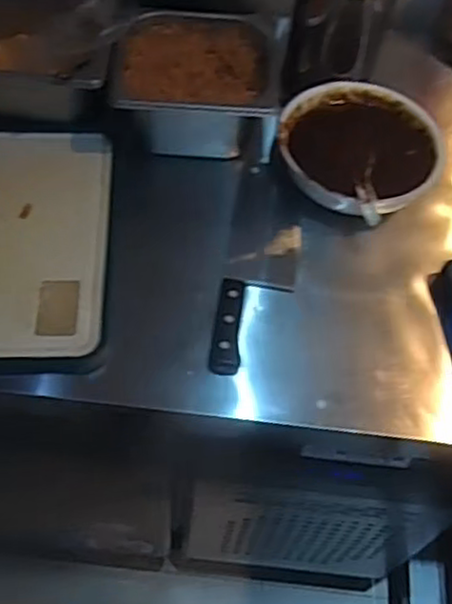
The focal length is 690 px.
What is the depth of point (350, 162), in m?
0.727
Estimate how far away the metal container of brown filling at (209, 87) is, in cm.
78.2
